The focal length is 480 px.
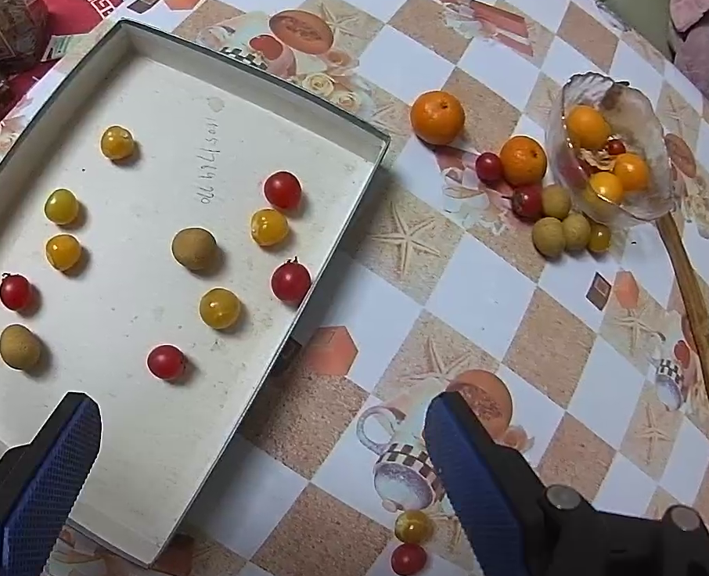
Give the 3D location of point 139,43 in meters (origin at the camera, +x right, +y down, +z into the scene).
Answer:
(-0.148, -0.178, 0.289)

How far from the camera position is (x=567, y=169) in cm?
31.8

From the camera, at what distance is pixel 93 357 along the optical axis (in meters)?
0.250

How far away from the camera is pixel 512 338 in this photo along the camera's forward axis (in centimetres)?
31.5

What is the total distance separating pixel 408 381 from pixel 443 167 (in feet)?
0.493

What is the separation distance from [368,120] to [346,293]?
0.127 m

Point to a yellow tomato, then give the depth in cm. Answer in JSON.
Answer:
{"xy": [412, 527], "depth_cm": 25.8}

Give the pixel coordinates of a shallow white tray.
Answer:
(188,490)

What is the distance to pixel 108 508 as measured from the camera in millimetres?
235

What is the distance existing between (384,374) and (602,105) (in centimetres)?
30.7

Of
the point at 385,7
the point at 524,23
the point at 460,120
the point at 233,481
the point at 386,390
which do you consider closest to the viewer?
the point at 233,481

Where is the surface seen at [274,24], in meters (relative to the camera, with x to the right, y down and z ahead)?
(-0.055, -0.205, 0.332)

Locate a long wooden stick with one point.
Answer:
[704, 357]

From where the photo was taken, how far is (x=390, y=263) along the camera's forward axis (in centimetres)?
30.7

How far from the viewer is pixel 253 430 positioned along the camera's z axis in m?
0.267

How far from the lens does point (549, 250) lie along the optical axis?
321mm

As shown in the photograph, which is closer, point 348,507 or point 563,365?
point 348,507

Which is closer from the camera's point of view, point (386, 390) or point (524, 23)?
point (386, 390)

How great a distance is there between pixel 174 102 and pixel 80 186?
88 mm

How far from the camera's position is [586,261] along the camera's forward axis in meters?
0.343
